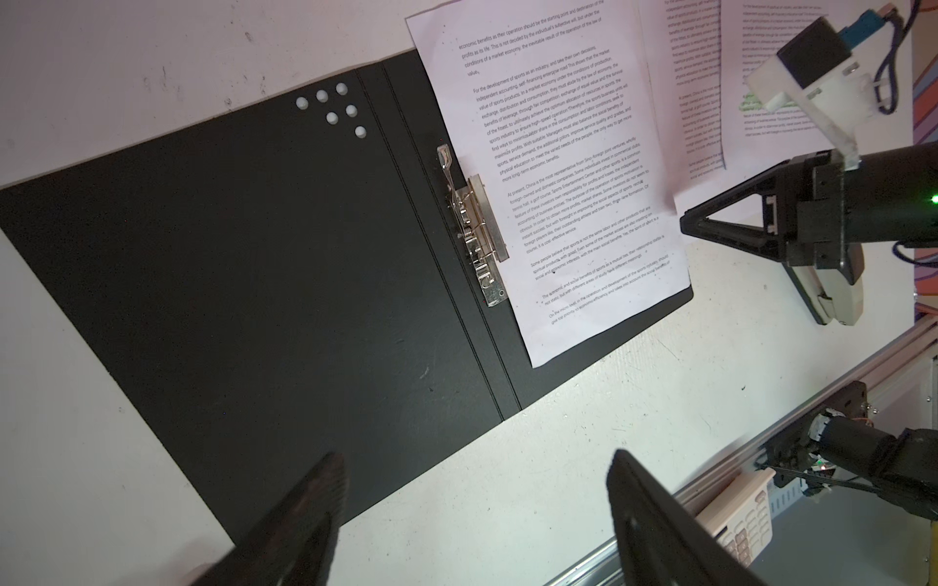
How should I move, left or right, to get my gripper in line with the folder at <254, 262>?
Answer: left
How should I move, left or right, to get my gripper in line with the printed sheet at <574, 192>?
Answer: right
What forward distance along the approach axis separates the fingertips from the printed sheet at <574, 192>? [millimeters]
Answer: 257
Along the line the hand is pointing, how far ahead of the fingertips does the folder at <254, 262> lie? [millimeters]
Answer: 164
